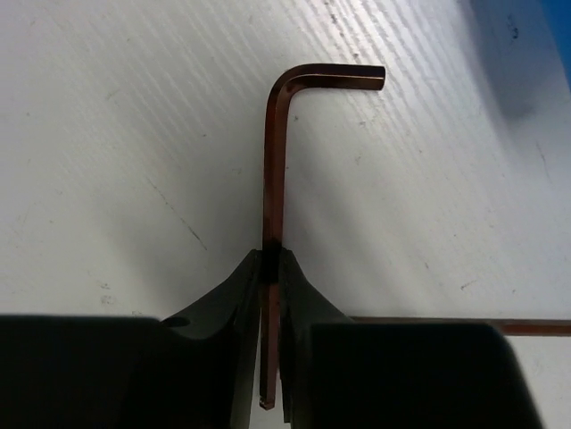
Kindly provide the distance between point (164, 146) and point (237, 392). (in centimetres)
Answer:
9.2 centimetres
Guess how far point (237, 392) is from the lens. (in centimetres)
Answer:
8.3 centimetres
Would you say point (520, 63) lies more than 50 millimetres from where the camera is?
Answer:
yes
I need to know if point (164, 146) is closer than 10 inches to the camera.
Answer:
yes
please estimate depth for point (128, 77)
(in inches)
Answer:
4.9 inches
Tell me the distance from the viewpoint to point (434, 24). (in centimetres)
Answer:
11.4 centimetres
